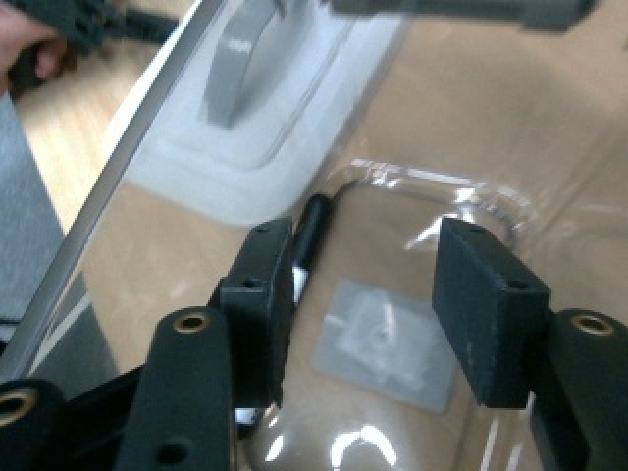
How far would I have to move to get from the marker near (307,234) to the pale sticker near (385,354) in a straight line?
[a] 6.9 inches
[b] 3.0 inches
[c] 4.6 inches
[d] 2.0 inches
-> [b]
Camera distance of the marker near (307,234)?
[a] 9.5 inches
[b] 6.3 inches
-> [a]
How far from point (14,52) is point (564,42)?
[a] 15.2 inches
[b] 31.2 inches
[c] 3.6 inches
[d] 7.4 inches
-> [a]
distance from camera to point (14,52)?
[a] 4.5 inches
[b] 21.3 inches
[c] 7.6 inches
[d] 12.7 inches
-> [d]
